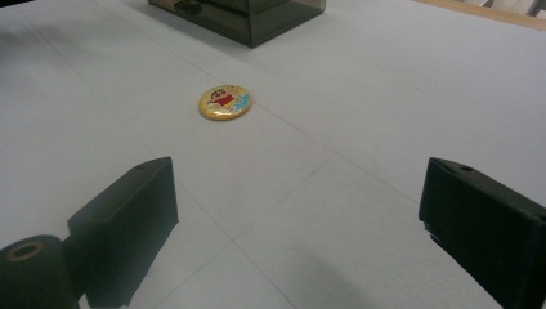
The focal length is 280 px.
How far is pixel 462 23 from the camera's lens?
32.7 cm

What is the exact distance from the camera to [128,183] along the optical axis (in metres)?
0.07

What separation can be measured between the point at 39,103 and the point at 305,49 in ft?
0.85

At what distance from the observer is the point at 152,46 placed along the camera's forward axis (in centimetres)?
31.9

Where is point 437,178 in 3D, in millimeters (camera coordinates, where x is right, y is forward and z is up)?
(50, 85, -7)

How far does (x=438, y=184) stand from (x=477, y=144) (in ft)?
0.49

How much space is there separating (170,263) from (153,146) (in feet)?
0.31

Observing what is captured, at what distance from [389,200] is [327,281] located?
6.4cm

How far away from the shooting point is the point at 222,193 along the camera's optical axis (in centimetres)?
17.8

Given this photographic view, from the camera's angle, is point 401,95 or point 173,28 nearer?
point 401,95

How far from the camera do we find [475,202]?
7.1 centimetres

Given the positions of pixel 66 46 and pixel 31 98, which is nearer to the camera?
pixel 31 98

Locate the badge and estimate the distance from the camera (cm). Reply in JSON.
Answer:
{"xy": [223, 102], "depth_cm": 23.1}

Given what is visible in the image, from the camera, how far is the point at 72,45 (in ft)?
1.08

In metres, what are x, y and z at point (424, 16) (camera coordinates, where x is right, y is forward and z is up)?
(0.189, 0.346, 0.172)

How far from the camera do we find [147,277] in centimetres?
14.4

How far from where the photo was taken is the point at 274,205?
0.17 m

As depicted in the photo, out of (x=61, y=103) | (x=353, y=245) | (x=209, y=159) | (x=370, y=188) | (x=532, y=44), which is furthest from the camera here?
(x=532, y=44)
